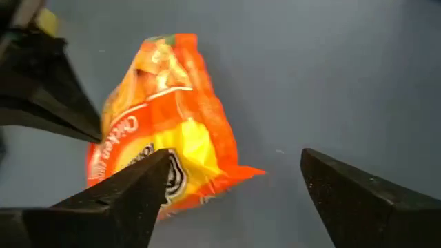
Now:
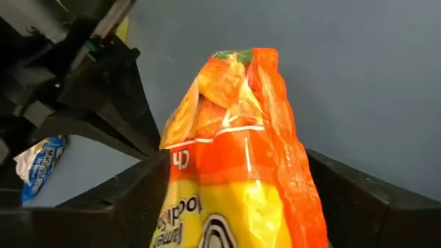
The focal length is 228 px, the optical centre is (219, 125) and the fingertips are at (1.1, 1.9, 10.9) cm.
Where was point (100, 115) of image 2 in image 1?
[35, 102]
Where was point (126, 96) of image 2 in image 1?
[59, 82]
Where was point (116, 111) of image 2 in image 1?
[51, 97]
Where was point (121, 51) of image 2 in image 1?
[47, 41]
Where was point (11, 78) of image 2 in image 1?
out of view
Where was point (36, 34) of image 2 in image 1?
out of view
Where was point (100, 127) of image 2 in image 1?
[40, 113]
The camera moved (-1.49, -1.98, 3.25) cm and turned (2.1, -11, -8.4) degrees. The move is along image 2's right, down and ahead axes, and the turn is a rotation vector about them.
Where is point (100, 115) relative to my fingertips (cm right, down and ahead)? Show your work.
Match in image 1: (35, 102)
Lens distortion: small
Corrected for the turn = (35, 102) rotated by (-2.1, 11, 8.4) degrees = (103, 92)
Shift in y = 92 − 115 = -23 px
Pixels from centre = 92 − 125 = -33 px
Depth = (focal length × move down − pixels from centre × move ahead) / shift = (228 × (-1.98) − (-33) × 3.25) / (-23) = (-451.44 − (-107.25)) / (-23) = -344.19 / (-23) = 15.0 cm
Right of the camera = (x − centre x) × depth / focal length = (100 − 219) × 15.0 / 228 = -7.8 cm
Down from the camera = (y − centre y) × depth / focal length = (115 − 125) × 15.0 / 228 = -0.7 cm
From the fingertips = (right, down, depth) − fingertips = (-7.8, -0.7, 15.0) − (1.1, 1.9, 10.9) = (-8.9, -2.6, 4.1) cm
Between the fingers? no
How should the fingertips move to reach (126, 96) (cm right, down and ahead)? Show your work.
Match in image 1: (59, 82)
Lens distortion: small
Corrected for the turn = (59, 82) rotated by (-2.1, 11, 8.4) degrees = (124, 77)
Shift in y = 77 − 96 = -19 px
Pixels from centre = 77 − 125 = -48 px
Depth = (focal length × move down − pixels from centre × move ahead) / shift = (228 × (-1.98) − (-48) × 3.25) / (-19) = (-451.44 − (-156)) / (-19) = -295.44 / (-19) = 15.5 cm
Right of the camera = (x − centre x) × depth / focal length = (126 − 219) × 15.5 / 228 = -6.3 cm
Down from the camera = (y − centre y) × depth / focal length = (96 − 125) × 15.5 / 228 = -2.0 cm
From the fingertips = (right, down, depth) − fingertips = (-6.3, -2.0, 15.5) − (1.1, 1.9, 10.9) = (-7.4, -3.9, 4.6) cm
Between the fingers? no
